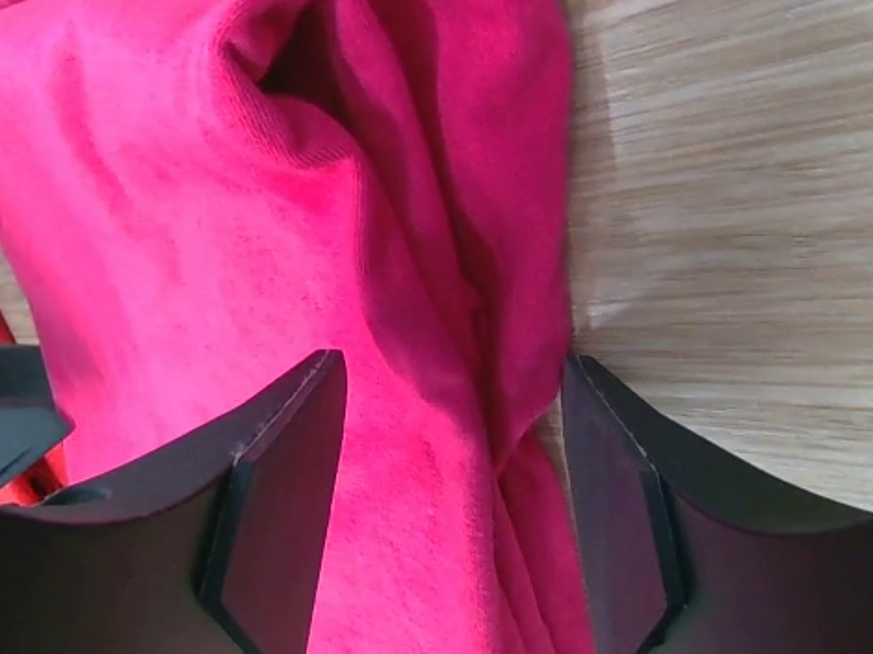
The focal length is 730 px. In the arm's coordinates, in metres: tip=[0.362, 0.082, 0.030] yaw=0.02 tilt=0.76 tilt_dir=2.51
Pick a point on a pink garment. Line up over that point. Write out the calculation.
Pink garment: at (257, 132)
Going straight down, the gripper lands at: (449, 367)
Gap right in the image: about -0.038 m
Gap up in the image: about 0.045 m
Image right, in the arm's axes = (cos(yaw), sin(yaw)) = (cos(0.02), sin(0.02)) = (1.000, 0.020)
Image up, in the arm's axes = (-sin(yaw), cos(yaw)) = (-0.020, 1.000)
Move = gap right * image right + gap up * image up = -0.038 * (1.000, 0.020) + 0.045 * (-0.020, 1.000) = (-0.039, 0.044) m
Goal = tip + move = (0.362, 0.082) + (-0.039, 0.044) = (0.323, 0.126) m
Length of the move = sqrt((-0.039)^2 + 0.044^2) = 0.059 m
Lined up already (within 0.02 m)? 0.059 >= 0.02, so no
